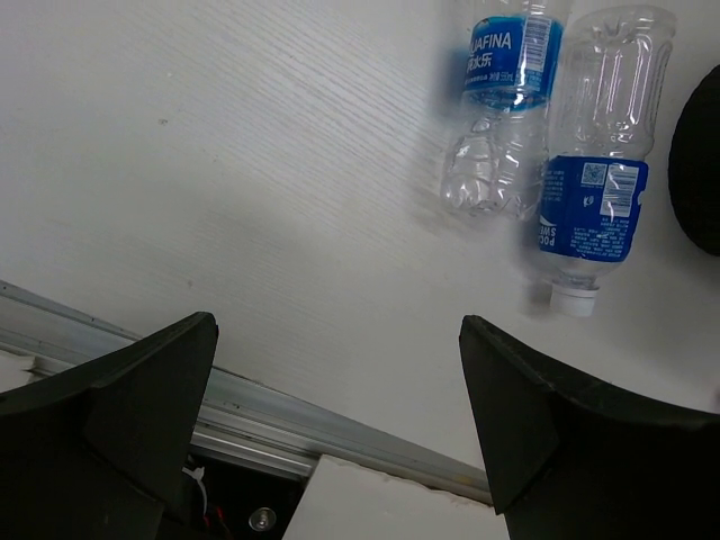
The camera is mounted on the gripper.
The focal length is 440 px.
How far forward along the tool axis does the round black plastic bin near (702, 158) sit relative to the gripper's fingertips? Tell me briefly.
Answer:
Approx. 20.6 cm.
Relative to the TCP, is the round black plastic bin near (702, 158) off to the right? Reply YES or NO.
Answer:
YES
